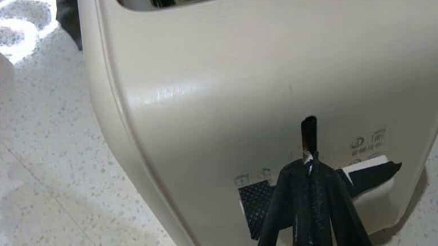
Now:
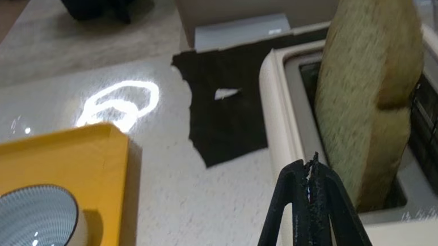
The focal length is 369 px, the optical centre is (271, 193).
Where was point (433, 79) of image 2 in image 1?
out of view
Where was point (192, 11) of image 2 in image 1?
out of view
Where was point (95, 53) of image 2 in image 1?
out of view
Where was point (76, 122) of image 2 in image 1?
out of view
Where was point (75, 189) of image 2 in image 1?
out of view
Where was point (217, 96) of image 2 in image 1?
out of view
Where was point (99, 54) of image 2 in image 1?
out of view
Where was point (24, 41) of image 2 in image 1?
out of view
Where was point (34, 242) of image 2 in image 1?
out of view
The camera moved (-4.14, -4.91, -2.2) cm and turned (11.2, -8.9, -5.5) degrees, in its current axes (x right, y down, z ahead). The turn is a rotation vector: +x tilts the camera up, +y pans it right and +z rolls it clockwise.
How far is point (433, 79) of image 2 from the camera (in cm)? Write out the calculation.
In image 1: out of view, so can't triangulate
Depth by eye ≈ 22.3 cm
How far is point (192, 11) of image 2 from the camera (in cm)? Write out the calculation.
In image 1: out of view, so can't triangulate
Depth by eye ≈ 184.7 cm
